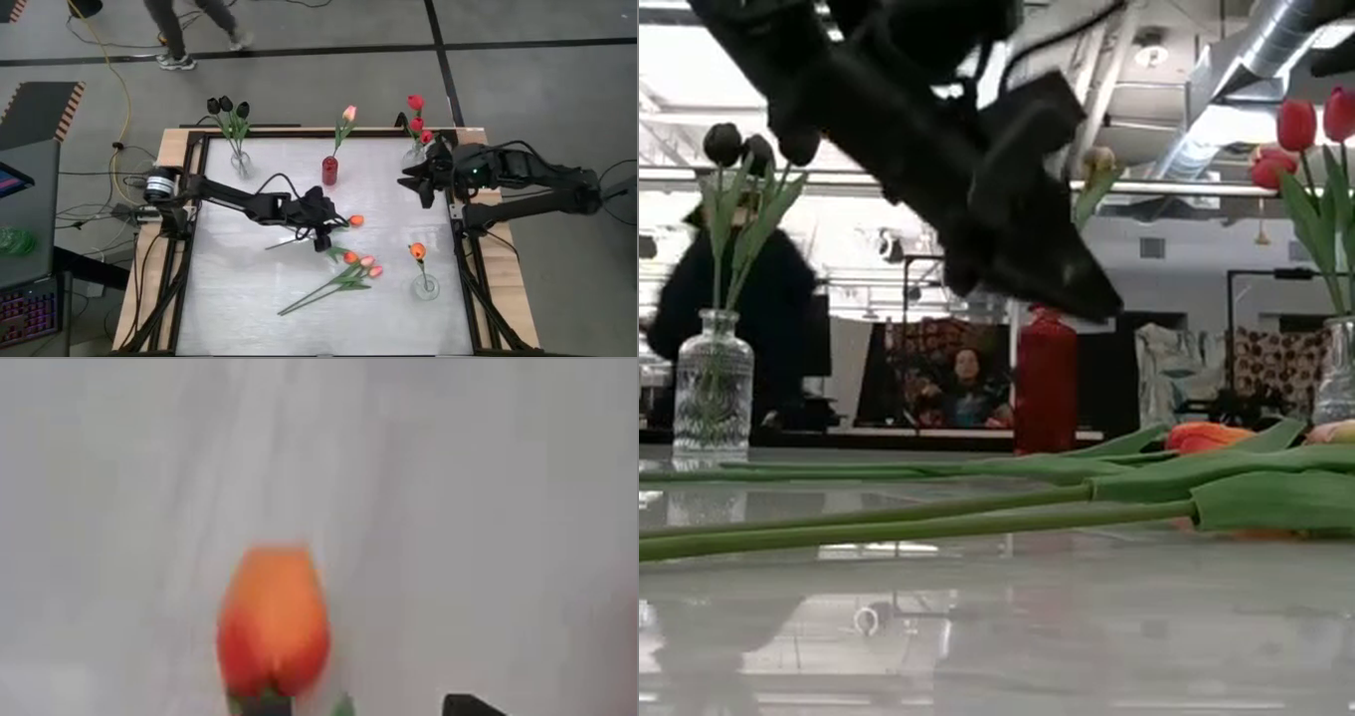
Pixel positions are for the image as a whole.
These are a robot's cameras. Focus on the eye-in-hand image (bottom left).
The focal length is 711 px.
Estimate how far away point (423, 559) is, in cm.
24.6
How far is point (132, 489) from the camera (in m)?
0.26
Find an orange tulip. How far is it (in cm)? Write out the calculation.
Position in the image: (274, 623)
Endpoints: (218, 627), (329, 627)
Span in the image = 329 − 218 = 111 px
Physical span ≈ 3.2 cm
Distance from the camera = focal length × physical span / span in the image = 711 × 3.2 / 111 = 20.5 cm
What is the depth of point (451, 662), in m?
0.23
